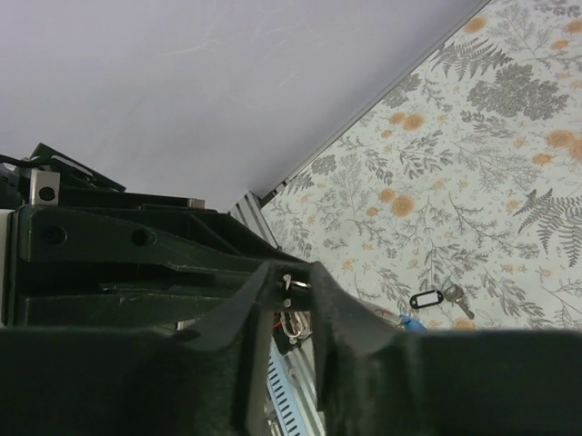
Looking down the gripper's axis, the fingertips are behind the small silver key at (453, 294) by 161 millimetres.
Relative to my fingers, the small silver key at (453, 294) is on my right.
